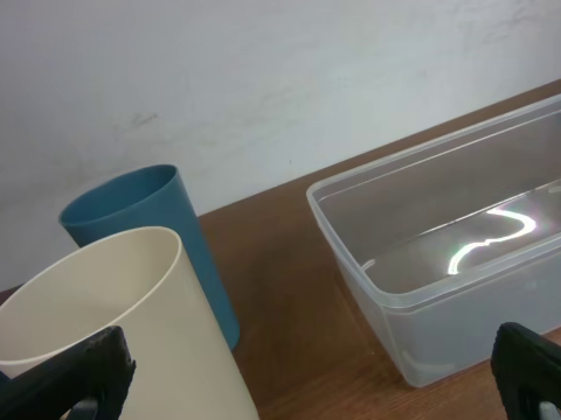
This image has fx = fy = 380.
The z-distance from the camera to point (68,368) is 7.6 cm.
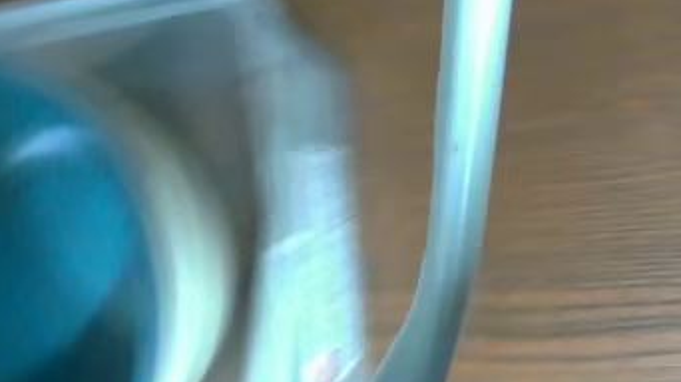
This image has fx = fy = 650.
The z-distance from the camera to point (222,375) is 29.7 cm.
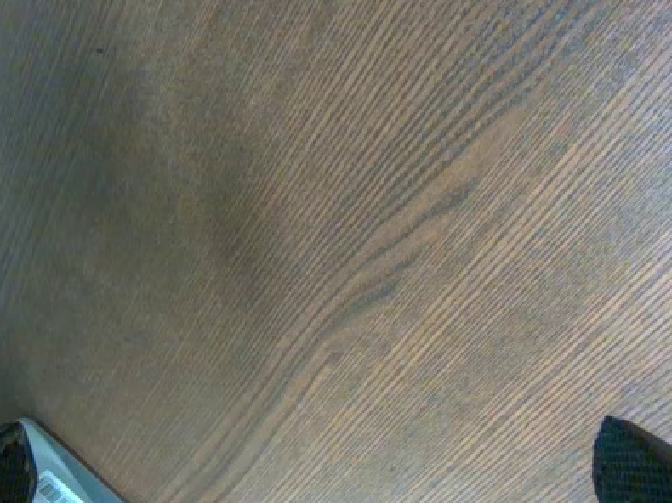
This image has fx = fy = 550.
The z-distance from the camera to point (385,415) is 26.5 cm.
